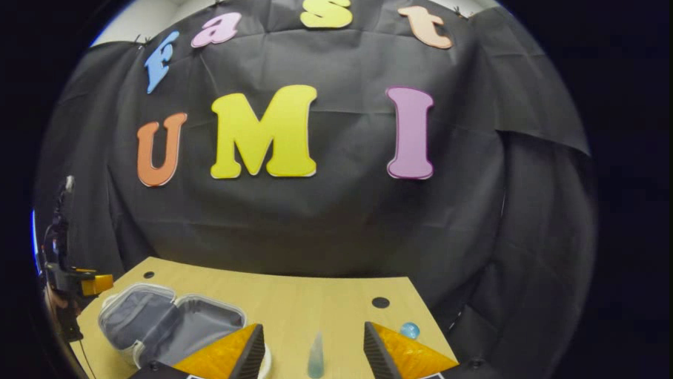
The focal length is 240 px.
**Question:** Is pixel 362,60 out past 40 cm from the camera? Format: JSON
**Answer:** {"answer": true}

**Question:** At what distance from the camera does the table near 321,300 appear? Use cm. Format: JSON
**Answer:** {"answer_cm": 65.0}

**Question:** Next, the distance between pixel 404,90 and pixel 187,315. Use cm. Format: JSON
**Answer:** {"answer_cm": 104.8}

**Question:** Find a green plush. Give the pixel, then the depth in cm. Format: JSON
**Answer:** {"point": null, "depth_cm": null}

